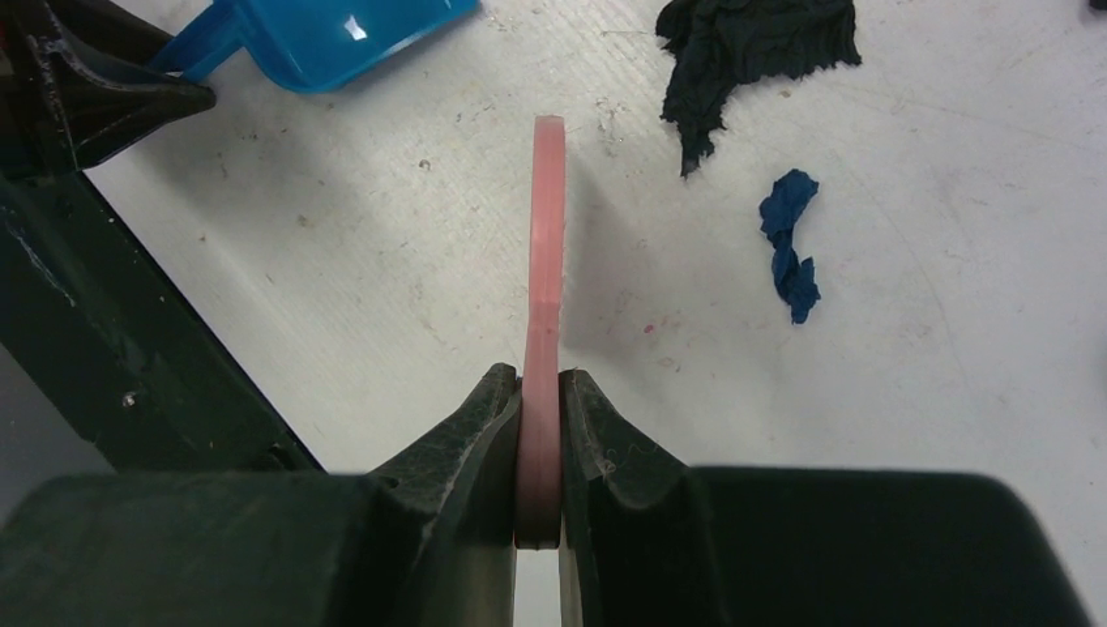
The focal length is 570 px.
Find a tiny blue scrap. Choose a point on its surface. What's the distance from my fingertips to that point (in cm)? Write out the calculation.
Where the fingertips would meet: at (537, 382), depth ≈ 14.9 cm
Tiny blue scrap: at (783, 243), depth ≈ 27.1 cm
Ahead = object depth - fingertip depth = 27.1 - 14.9 = 12.2 cm
Right of the fingertips ≈ 11.5 cm
Down from the fingertips ≈ -5.1 cm
Distance = √(ahead² + right² + down²) = √(12.2² + 11.5² + (-5.1)²) = 17.5 cm
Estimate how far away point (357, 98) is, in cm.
30.7
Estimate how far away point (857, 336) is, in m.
0.280
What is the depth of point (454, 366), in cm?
32.5
